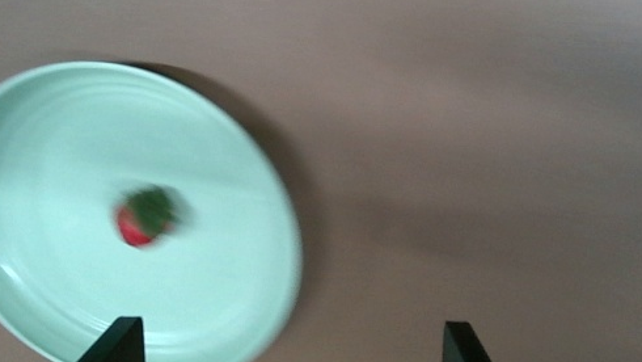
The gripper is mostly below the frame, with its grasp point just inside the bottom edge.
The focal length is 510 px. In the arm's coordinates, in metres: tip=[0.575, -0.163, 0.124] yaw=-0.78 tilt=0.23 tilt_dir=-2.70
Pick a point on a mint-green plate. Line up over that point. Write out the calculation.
Mint-green plate: pixel (70, 135)
Where the gripper would land: (325, 201)
Gap right in the picture ≈ -0.141 m
Gap up in the picture ≈ 0.039 m
Picture right, in the arm's axes = (cos(yaw), sin(yaw)) = (cos(-0.78), sin(-0.78)) = (0.711, -0.703)
Picture up, in the arm's axes = (-sin(yaw), cos(yaw)) = (0.703, 0.711)
Move = gap right * picture right + gap up * picture up = -0.141 * (0.711, -0.703) + 0.039 * (0.703, 0.711) = (-0.073, 0.127) m
New position = tip + move = (0.575, -0.163) + (-0.073, 0.127) = (0.502, -0.036) m
Length of the move = sqrt((-0.073)^2 + 0.127^2) = 0.146 m
Lined up before the move (within 0.02 m)? 0.146 >= 0.02, so no
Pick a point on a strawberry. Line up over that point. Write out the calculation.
Strawberry: pixel (146, 217)
Where the gripper would land: (325, 201)
Gap right in the picture ≈ -0.095 m
Gap up in the picture ≈ -0.003 m
Picture right, in the arm's axes = (cos(yaw), sin(yaw)) = (cos(-0.78), sin(-0.78)) = (0.711, -0.703)
Picture up, in the arm's axes = (-sin(yaw), cos(yaw)) = (0.703, 0.711)
Move = gap right * picture right + gap up * picture up = -0.095 * (0.711, -0.703) + (-0.003) * (0.703, 0.711) = (-0.070, 0.065) m
New position = tip + move = (0.575, -0.163) + (-0.070, 0.065) = (0.505, -0.098) m
Length of the move = sqrt((-0.070)^2 + 0.065^2) = 0.096 m
Lined up before the move (within 0.02 m)? 0.096 >= 0.02, so no
